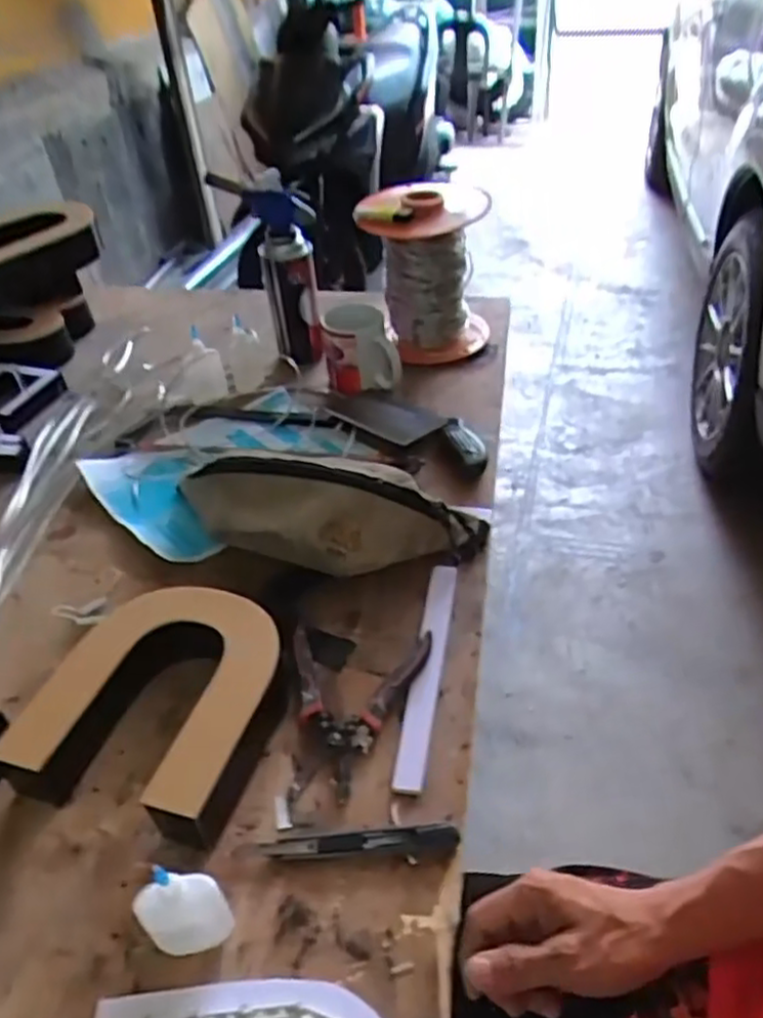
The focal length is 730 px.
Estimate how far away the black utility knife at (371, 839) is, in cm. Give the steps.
Edges: (259, 849), (460, 838)
True size across the view ~ 14.3 cm
Apparent size = sqrt((460 - 259)**2 + (849 - 838)**2) = 201 px
Distance from the camera = focal length * true size / apparent size = 730 * 14.3 / 201 = 51.9 cm
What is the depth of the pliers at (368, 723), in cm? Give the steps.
Edges: (297, 625), (297, 801)
True size across the view ~ 14.3 cm
Apparent size = 801 - 625 = 176 px
Distance from the camera = focal length * true size / apparent size = 730 * 14.3 / 176 = 59.3 cm
